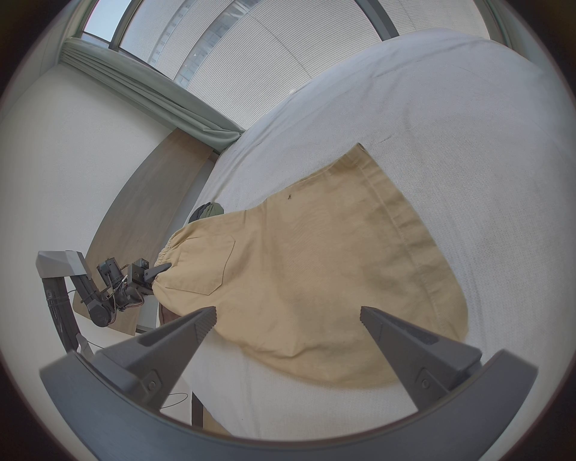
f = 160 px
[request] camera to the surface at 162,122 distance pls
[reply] ~35.2 inches
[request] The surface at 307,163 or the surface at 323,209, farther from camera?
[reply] the surface at 307,163
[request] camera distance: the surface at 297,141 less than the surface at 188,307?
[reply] no
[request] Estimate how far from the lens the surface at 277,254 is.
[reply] ~8.5 inches
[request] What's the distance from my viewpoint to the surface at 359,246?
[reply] ~6.0 inches
